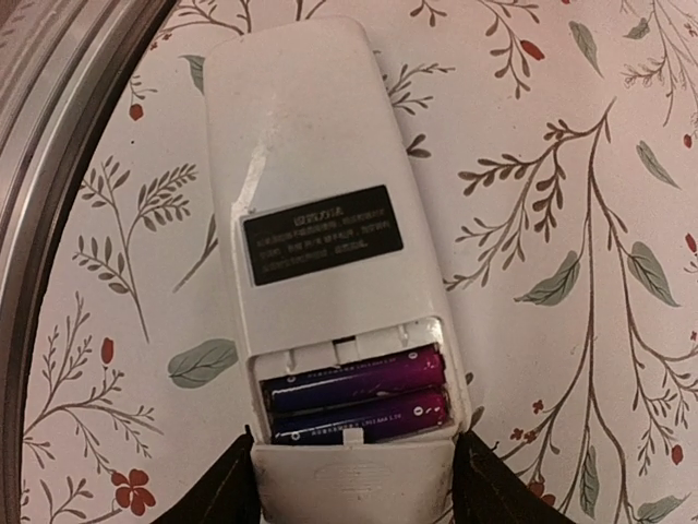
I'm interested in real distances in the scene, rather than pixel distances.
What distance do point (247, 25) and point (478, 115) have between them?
9.5cm

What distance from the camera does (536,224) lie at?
0.107 metres

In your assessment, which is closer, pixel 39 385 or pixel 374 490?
pixel 374 490

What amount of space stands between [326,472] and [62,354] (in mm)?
101

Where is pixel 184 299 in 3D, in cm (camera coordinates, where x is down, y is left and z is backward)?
(1.2, 5.0, -10.5)

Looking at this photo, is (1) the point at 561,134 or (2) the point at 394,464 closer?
(2) the point at 394,464

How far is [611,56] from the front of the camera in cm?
12.1

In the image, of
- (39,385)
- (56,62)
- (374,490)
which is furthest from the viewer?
(56,62)

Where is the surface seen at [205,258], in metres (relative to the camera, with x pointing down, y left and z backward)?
(0.000, 0.044, -0.107)

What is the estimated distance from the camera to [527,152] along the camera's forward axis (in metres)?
0.112

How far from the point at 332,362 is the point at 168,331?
0.055 metres

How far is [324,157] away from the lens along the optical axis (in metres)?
0.093

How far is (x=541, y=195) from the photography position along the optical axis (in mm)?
109

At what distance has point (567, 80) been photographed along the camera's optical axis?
4.63 inches

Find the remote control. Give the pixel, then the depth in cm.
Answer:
(316, 164), 9.3 cm

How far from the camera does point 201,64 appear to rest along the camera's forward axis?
0.121 metres

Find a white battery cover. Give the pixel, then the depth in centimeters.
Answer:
(349, 493), 7.8 centimeters

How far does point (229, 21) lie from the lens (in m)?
0.125

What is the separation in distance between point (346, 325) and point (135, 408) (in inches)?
3.01
